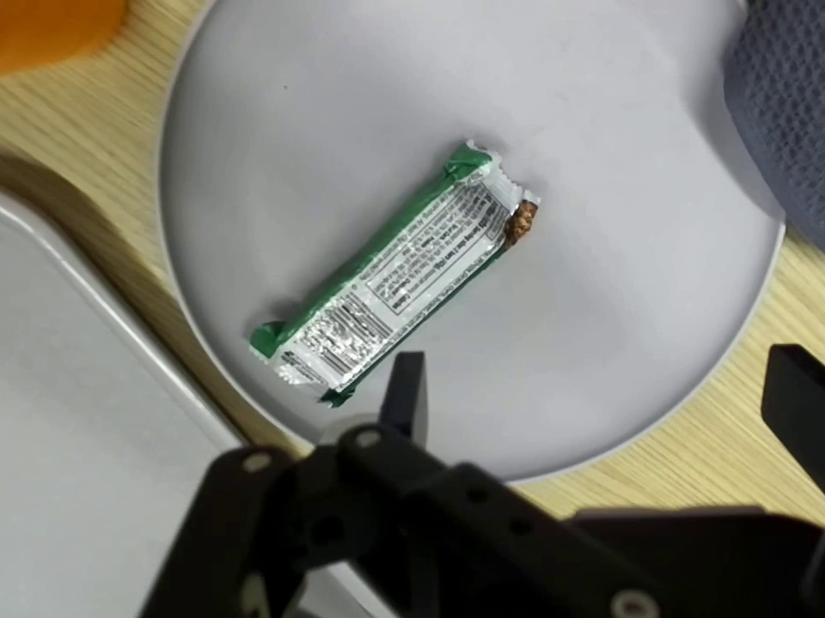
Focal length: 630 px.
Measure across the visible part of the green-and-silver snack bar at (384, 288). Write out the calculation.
Actual span ≈ 13.2 cm
Opposite edges: (284, 379), (507, 178)
Span in pixels = √((507 − 284)² + (379 − 178)²) = 300 px
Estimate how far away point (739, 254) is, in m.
0.291
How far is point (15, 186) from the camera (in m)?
0.256
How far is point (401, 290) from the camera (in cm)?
25.8
